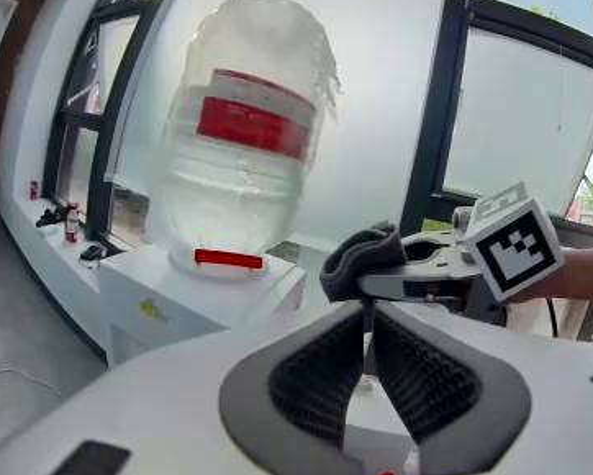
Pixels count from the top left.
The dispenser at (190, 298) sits 364 mm from the camera.
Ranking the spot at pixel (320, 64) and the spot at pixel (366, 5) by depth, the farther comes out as the spot at pixel (366, 5).
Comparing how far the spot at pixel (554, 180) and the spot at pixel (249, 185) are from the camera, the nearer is the spot at pixel (249, 185).
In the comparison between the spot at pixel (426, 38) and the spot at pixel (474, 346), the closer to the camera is the spot at pixel (474, 346).
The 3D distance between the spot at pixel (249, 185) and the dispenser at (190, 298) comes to 181 mm.
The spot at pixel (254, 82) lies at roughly 312 mm from the camera.
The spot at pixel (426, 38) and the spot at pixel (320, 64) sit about 732 mm from each other.
